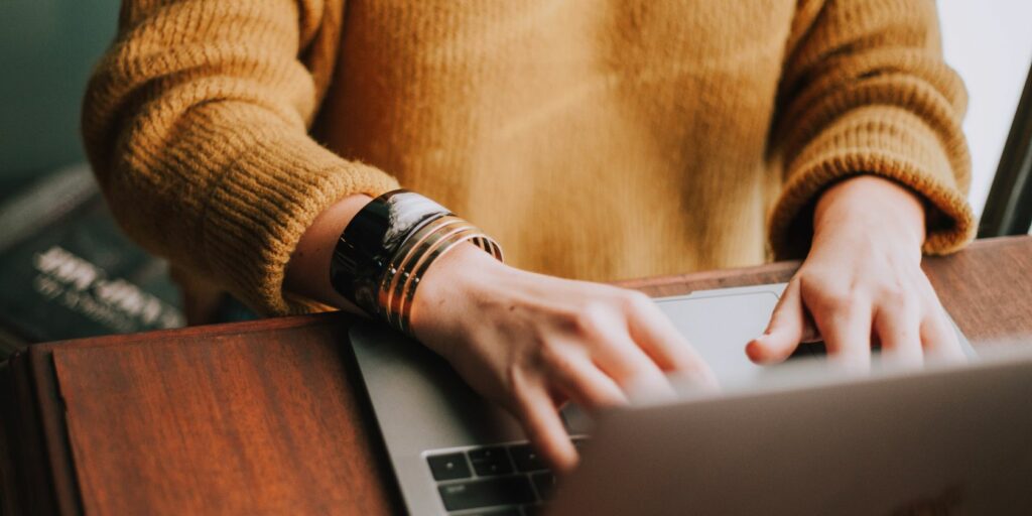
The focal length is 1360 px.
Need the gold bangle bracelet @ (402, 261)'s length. 0.057 m.
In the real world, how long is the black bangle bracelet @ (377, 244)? 0.064 m.
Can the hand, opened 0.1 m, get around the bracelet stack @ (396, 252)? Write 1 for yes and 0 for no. 1
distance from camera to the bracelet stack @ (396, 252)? 0.681 m.
